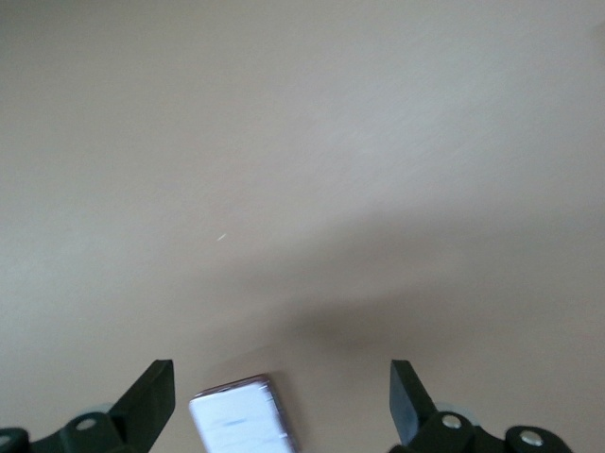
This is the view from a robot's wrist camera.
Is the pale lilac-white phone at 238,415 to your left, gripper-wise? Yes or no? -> yes
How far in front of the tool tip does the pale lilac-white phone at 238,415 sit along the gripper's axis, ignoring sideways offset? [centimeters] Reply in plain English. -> The remaining forward travel before the fingers are even with the pale lilac-white phone at 238,415 is 13.7 centimeters.
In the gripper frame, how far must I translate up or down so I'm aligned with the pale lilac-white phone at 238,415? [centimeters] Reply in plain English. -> The up/down offset of the pale lilac-white phone at 238,415 from the tool axis, in the gripper's own frame, is 10.8 centimeters down.
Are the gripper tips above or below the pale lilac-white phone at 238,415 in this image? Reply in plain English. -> The gripper tips appear above the pale lilac-white phone at 238,415 in the image.
